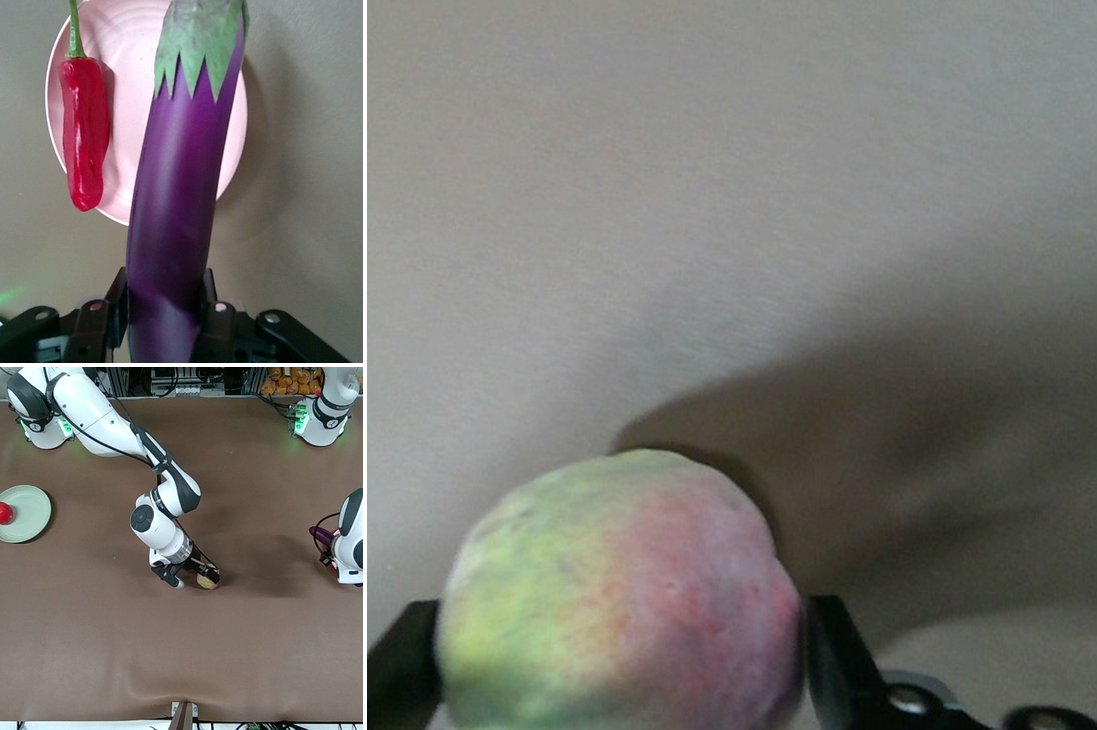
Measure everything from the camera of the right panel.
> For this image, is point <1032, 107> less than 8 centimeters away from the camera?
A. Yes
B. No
B. No
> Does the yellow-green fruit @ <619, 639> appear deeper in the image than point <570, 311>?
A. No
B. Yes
A. No
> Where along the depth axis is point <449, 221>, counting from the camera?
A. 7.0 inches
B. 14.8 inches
A. 7.0 inches
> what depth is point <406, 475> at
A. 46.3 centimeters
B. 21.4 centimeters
B. 21.4 centimeters
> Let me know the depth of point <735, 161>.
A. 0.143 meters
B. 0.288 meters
A. 0.143 meters
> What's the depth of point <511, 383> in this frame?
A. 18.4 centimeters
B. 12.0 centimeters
A. 18.4 centimeters
